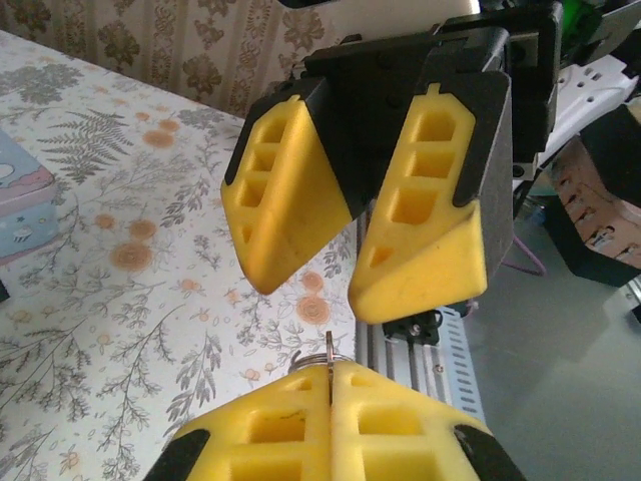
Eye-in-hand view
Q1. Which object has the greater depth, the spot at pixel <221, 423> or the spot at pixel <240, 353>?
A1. The spot at pixel <240, 353>.

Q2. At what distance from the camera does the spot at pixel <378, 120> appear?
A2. 150 millimetres.

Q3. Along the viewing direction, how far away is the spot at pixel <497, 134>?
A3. 95 millimetres.

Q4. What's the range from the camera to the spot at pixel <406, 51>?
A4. 127 millimetres.

